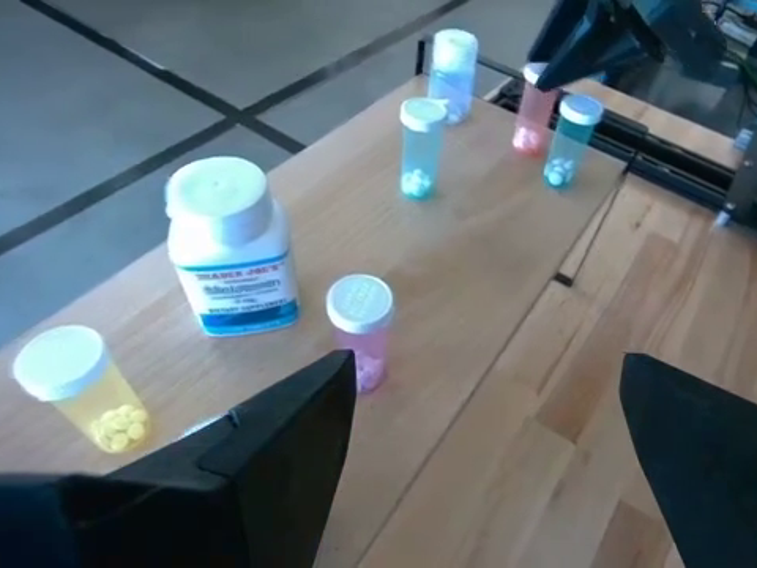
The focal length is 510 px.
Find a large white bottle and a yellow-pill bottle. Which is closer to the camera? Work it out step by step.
Large white bottle: pixel (226, 248), depth ≈ 21.5 cm
Yellow-pill bottle: pixel (79, 387), depth ≈ 17.6 cm
Compare the depths: 17.6 < 21.5
Closer to the camera: yellow-pill bottle
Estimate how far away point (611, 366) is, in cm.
45.6
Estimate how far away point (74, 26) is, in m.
2.272
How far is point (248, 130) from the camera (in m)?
1.918
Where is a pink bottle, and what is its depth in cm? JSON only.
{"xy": [536, 114], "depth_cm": 39.6}
